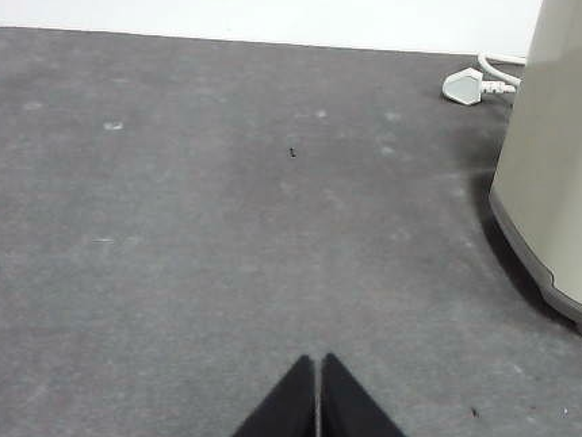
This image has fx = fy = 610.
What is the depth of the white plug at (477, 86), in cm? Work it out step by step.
Actual size ≈ 3.1 cm
Edge pixels: (472, 68), (481, 99)
Size in the image = √((481 − 472)² + (99 − 68)²) = 32 px
Distance = focal length × actual size / size in the image = 610 × 3.1 / 32 = 59.1 cm
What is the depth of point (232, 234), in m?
0.377
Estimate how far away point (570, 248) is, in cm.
30.4
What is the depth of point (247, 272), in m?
0.346
